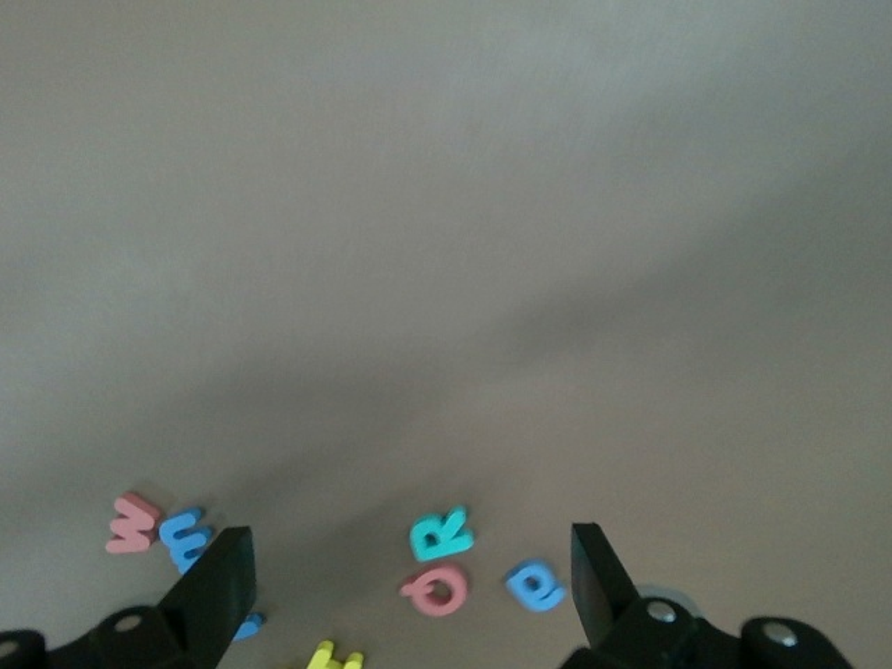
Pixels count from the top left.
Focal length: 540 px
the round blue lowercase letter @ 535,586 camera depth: 328 mm
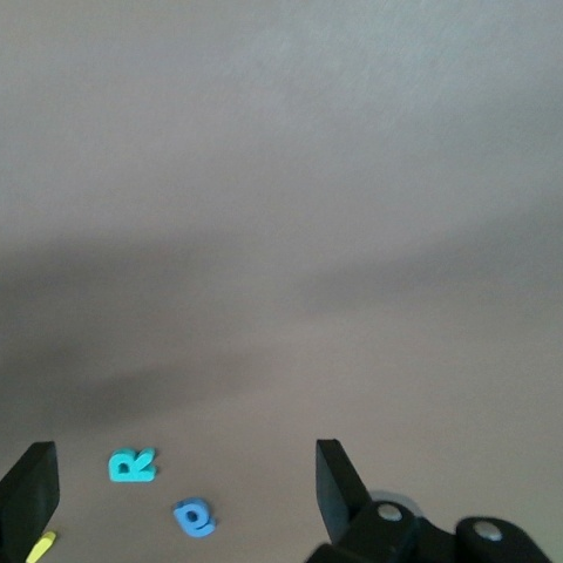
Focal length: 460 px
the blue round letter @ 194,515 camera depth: 363 mm
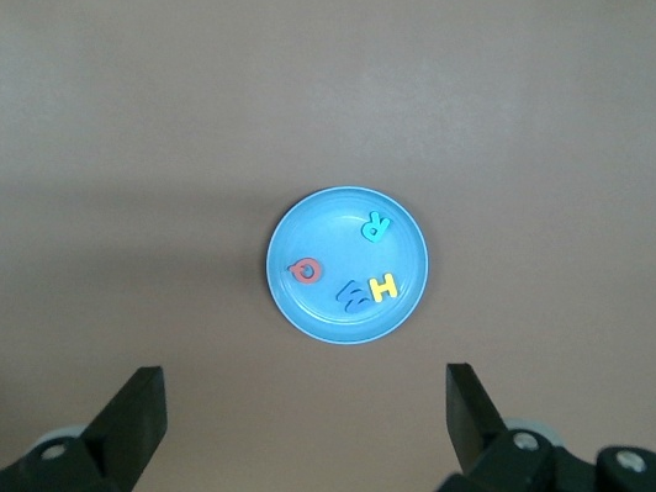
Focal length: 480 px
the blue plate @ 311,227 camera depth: 596 mm
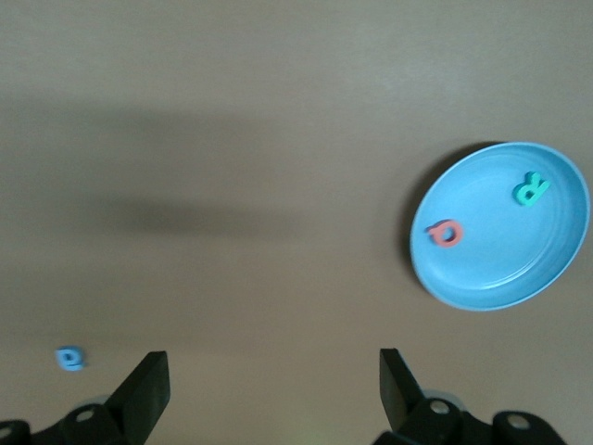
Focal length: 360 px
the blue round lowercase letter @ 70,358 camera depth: 442 mm
